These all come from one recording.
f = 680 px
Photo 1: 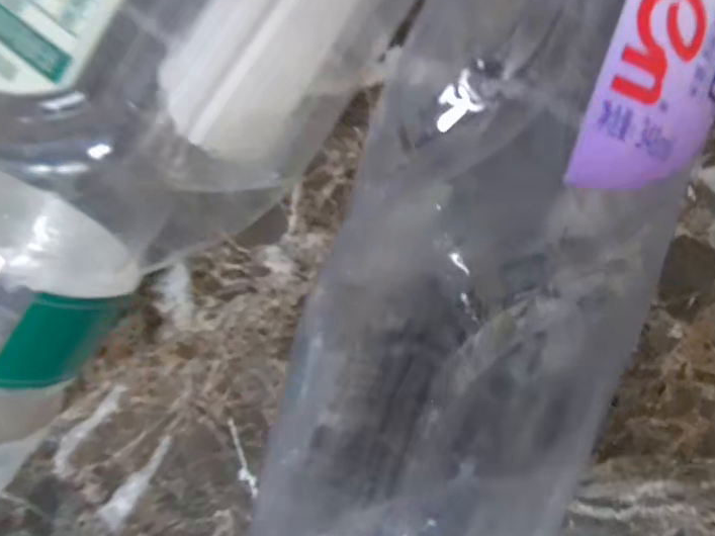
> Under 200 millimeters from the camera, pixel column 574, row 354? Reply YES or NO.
YES
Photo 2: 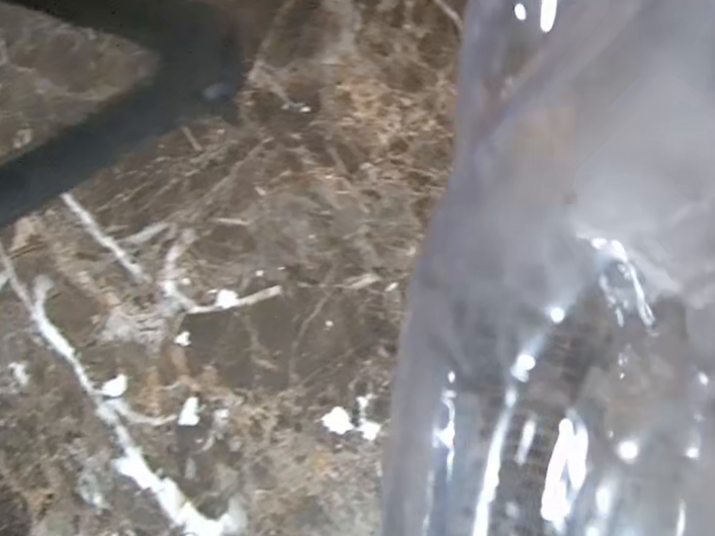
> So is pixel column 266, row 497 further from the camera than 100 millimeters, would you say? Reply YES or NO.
YES
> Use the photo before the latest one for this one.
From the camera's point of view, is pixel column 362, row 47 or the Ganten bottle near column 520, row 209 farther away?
pixel column 362, row 47
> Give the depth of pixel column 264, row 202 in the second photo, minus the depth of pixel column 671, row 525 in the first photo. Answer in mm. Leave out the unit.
132
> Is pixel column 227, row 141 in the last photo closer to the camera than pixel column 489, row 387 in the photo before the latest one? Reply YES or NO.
NO
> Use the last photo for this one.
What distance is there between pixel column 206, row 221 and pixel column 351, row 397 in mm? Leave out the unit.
90
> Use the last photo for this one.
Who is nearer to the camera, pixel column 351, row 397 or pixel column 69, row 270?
pixel column 351, row 397
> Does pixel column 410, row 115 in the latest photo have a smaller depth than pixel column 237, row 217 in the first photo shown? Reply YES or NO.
NO
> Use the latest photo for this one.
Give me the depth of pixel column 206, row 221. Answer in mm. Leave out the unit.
280
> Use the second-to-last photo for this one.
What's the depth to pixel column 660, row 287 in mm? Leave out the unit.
134
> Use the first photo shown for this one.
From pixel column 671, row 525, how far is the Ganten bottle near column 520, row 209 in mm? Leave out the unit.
82
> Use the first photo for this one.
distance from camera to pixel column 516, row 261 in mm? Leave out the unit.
95
